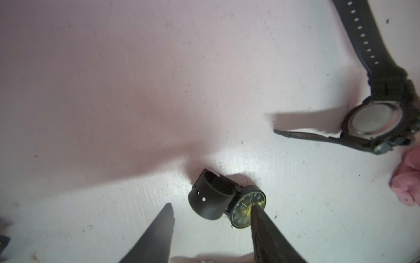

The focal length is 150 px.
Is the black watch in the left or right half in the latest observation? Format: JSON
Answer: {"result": "right"}
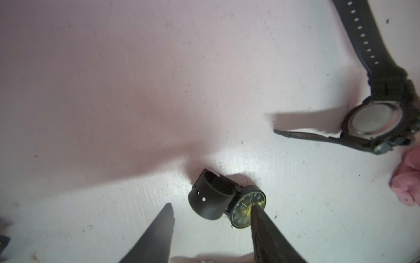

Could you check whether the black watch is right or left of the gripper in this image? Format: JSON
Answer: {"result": "right"}
